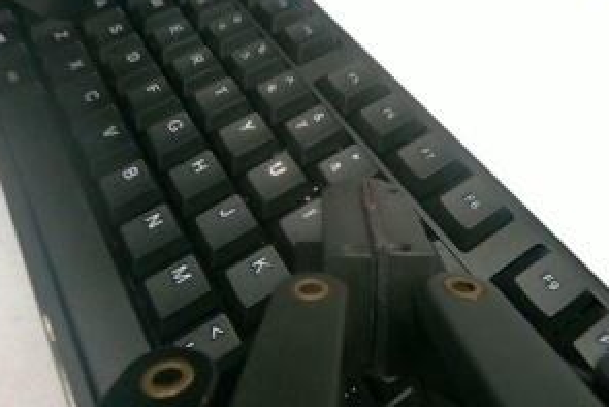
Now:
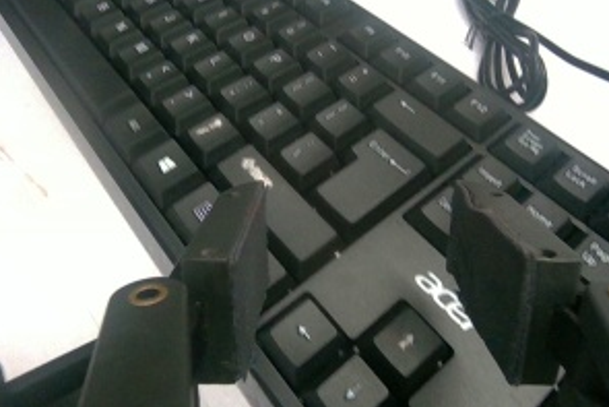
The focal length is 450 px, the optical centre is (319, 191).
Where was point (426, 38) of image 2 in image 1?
[607, 234]
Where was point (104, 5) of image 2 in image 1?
[131, 165]
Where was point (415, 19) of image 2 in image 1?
[588, 192]
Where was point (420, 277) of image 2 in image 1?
out of view
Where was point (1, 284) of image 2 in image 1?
out of view
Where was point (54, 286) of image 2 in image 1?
out of view
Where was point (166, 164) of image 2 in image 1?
out of view
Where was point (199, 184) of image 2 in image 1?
out of view
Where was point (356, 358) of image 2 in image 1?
out of view
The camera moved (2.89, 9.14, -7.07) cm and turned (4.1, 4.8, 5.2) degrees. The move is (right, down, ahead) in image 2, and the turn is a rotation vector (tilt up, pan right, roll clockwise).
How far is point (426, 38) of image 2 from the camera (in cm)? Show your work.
Same point in image 1: (607, 234)
Lens distortion: small
With the camera's turn undone = (607, 234) rotated by (-4.1, -4.8, -5.2) degrees = (562, 240)
Shift in y = 240 − 38 = 202 px
Pixels from centre = 240 − 191 = 49 px
Depth = (focal length × move down − pixels from centre × move ahead) / shift = (450 × 9.14 − 49 × (-7.07)) / 202 = (4113 − (-346.43)) / 202 = 4459.43 / 202 = 22.1 cm
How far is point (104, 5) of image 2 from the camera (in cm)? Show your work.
Same point in image 1: (131, 165)
Lens distortion: small
With the camera's turn undone = (131, 165) rotated by (-4.1, -4.8, -5.2) degrees = (85, 216)
Shift in y = 216 − 5 = 211 px
Pixels from centre = 216 − 191 = 25 px
Depth = (focal length × move down − pixels from centre × move ahead) / shift = (450 × 9.14 − 25 × (-7.07)) / 211 = (4113 − (-176.75)) / 211 = 4289.75 / 211 = 20.3 cm
